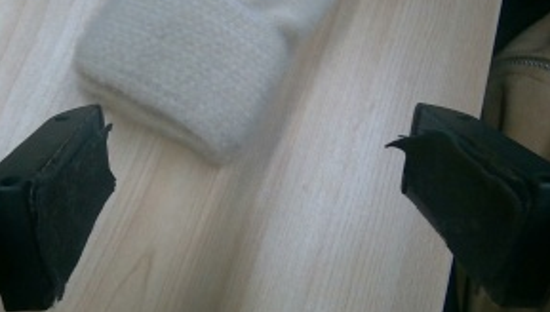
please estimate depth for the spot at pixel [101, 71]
15.7 cm

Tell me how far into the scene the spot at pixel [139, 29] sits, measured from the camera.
15.3 cm

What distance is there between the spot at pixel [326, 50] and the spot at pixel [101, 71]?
10.5 cm

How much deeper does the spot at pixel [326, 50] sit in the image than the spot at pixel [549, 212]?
12.8 cm

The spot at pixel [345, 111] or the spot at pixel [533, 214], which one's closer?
the spot at pixel [533, 214]

